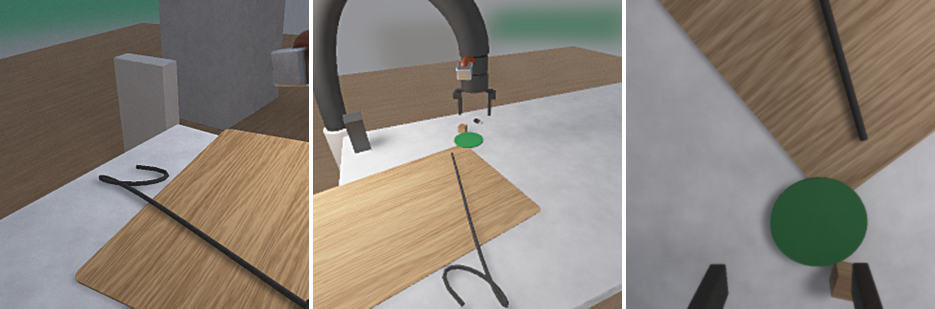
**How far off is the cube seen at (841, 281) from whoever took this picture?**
23.9 centimeters

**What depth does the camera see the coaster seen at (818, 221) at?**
24.4 centimeters

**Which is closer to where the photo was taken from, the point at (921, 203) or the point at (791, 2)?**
The point at (791, 2)

